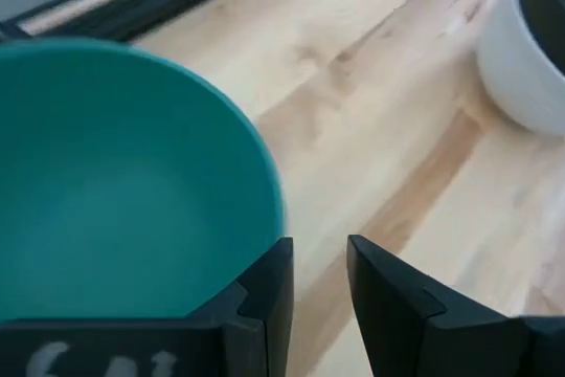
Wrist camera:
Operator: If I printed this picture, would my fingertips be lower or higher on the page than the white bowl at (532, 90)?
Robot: In the picture, the fingertips appear lower than the white bowl at (532, 90).
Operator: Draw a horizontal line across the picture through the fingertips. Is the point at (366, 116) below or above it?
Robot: The point at (366, 116) appears above the fingertips in the picture.
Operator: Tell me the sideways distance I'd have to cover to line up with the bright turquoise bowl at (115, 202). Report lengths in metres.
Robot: 0.098 metres to the left or so.
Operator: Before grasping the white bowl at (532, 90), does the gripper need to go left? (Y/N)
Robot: N.
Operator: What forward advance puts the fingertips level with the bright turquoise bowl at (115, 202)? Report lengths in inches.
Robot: Looks like 2.5 inches.
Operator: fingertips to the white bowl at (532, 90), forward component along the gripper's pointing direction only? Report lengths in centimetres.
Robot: 15.0 centimetres more.
